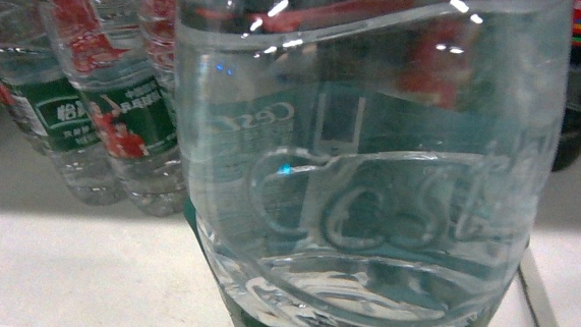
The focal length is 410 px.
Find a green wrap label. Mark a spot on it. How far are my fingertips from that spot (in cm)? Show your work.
Where the fingertips would meet: at (341, 316), depth ≈ 10.1 cm
Green wrap label: at (129, 115), depth ≈ 27.2 cm
Forward = object depth − fingertip depth = 27.2 − 10.1 = 17.1 cm
Right of the fingertips ≈ -12.6 cm
Down from the fingertips ≈ -9.6 cm
Distance = √(forward² + right² + down²) = √(17.1² + (-12.6)² + (-9.6)²) = 23.3 cm
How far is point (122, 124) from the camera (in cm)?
27.5
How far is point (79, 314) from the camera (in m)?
0.277
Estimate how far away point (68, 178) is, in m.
0.340
